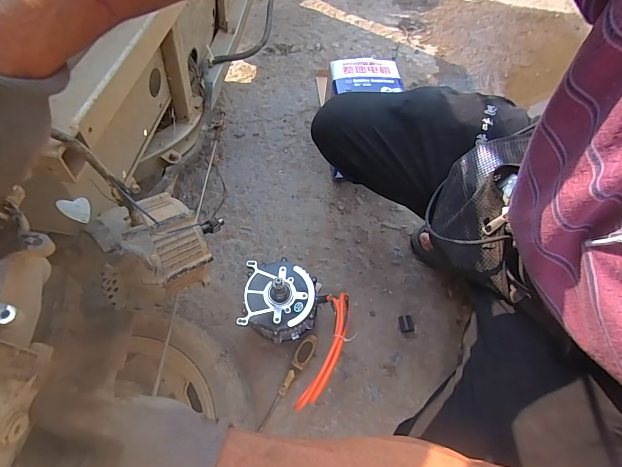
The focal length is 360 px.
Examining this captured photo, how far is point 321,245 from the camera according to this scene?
0.81 meters

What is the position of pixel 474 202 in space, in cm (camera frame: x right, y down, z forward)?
(21.6, -4.1, 47.2)

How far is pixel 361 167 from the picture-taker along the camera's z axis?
1.927 feet

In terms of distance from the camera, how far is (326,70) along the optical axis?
109.0 cm

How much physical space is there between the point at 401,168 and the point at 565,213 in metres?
0.30

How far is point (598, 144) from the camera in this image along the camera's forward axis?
241 mm

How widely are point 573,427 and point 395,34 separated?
4.070 ft

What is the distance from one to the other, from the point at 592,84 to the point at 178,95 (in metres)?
0.69

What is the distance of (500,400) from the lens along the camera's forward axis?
0.37 m

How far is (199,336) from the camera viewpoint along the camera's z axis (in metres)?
0.63

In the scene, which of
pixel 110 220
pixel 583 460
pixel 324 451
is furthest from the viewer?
pixel 110 220

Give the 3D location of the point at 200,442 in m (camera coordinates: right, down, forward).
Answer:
(-0.079, 0.149, 0.255)

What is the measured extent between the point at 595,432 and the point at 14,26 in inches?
21.10

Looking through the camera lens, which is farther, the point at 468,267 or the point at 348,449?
the point at 468,267

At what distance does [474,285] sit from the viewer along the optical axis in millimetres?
483

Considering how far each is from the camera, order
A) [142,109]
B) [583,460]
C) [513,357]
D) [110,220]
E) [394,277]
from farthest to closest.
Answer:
[394,277] > [142,109] > [110,220] > [513,357] > [583,460]

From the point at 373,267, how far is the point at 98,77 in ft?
1.97

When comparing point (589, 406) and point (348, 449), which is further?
point (589, 406)

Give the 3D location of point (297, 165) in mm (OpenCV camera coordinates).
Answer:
(-34, -174, 921)

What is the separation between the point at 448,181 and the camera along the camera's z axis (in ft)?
1.67

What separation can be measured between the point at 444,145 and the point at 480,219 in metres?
0.14

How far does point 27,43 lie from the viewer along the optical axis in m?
0.18
